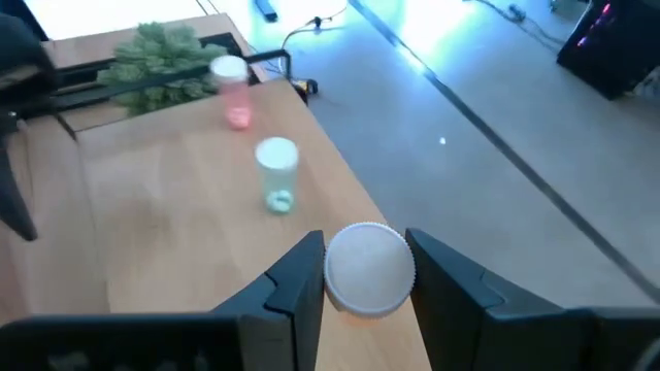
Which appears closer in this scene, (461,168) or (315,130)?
(315,130)

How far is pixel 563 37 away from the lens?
2.497 metres

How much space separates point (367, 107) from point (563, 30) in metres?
1.905

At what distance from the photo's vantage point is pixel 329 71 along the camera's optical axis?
1.986 metres

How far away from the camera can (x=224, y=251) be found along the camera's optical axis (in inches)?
9.35

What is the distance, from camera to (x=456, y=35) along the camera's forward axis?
2.367m

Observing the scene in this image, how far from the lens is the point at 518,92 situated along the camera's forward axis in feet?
6.754

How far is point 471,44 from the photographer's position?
2316 millimetres

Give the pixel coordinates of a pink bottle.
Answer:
(232, 92)

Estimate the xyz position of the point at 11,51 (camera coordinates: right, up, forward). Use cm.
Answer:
(-18.1, 7.5, 18.5)

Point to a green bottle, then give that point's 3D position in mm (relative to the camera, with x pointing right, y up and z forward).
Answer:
(277, 174), at (-37, 7, 215)

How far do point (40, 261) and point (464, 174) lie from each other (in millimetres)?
1598

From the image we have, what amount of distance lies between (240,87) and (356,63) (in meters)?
1.924

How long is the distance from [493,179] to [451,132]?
1.122 ft

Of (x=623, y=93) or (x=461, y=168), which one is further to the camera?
(x=623, y=93)

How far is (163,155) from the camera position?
0.279 m

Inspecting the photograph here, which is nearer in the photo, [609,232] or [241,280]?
[241,280]

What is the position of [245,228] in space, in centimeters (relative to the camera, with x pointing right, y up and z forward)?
(-6.7, -3.2, 25.0)

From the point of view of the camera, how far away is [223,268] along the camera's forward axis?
231 millimetres
